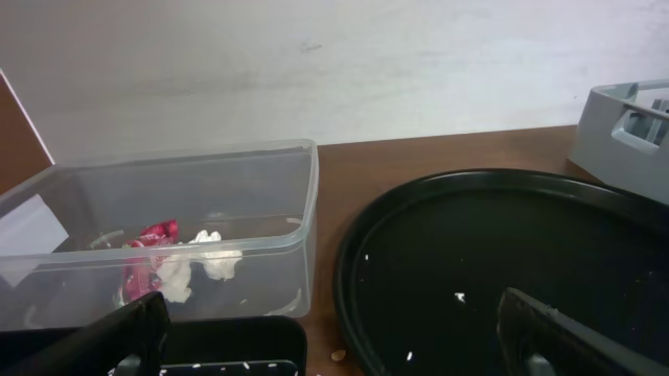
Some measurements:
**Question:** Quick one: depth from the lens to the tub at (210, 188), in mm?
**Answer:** 419 mm.

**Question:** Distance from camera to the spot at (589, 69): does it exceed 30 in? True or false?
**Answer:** False.

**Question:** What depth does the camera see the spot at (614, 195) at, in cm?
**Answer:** 39 cm.

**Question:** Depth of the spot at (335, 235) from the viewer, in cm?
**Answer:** 40 cm.

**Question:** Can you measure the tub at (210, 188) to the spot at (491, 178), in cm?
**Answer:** 37 cm.

